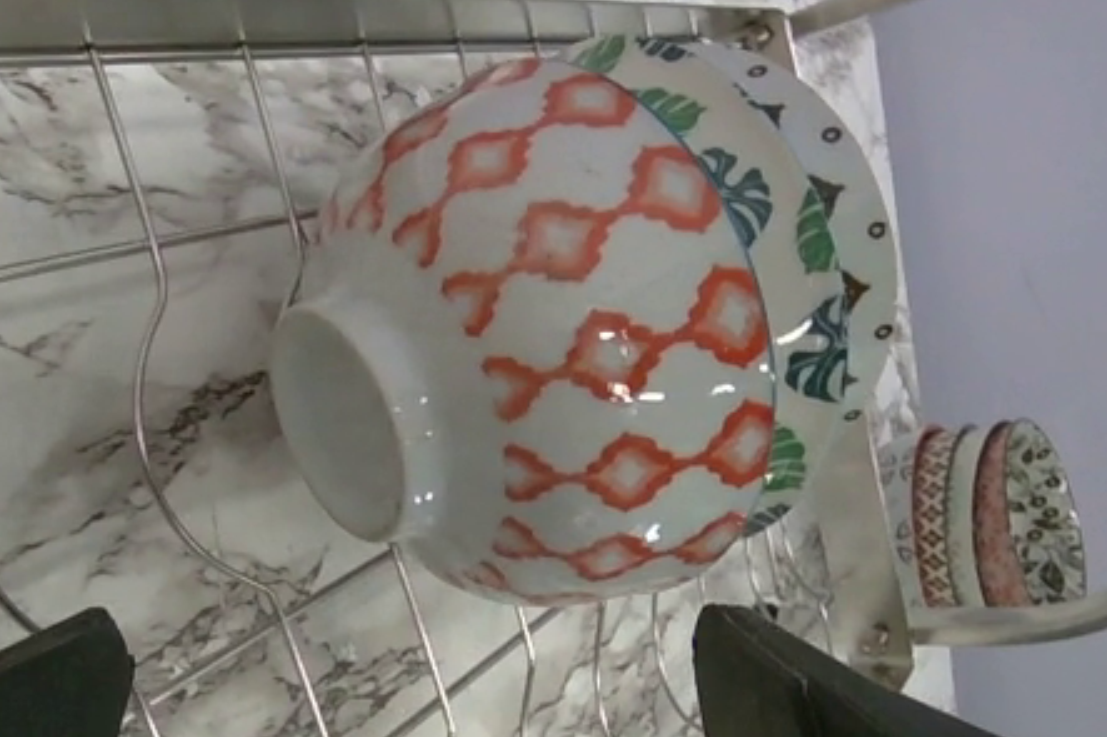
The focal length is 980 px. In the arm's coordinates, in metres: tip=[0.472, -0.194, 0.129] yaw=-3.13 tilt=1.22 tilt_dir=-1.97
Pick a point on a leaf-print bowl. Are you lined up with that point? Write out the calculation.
Leaf-print bowl: at (773, 203)
Going straight down, the gripper lands at: (63, 639)
Gap right in the image: about 0.053 m
Gap up in the image: about 0.075 m
Image right, in the arm's axes = (cos(yaw), sin(yaw)) = (cos(-3.13), sin(-3.13)) = (-1.000, -0.012)
Image up, in the arm's axes = (-sin(yaw), cos(yaw)) = (0.012, -1.000)
Move = gap right * image right + gap up * image up = 0.053 * (-1.000, -0.012) + 0.075 * (0.012, -1.000) = (-0.052, -0.076) m
Goal = tip + move = (0.472, -0.194) + (-0.052, -0.076) = (0.420, -0.270) m
Distance to move = sqrt((-0.052)^2 + (-0.076)^2) = 0.092 m
Lined up (within 0.02 m)? 0.092 >= 0.02, so no
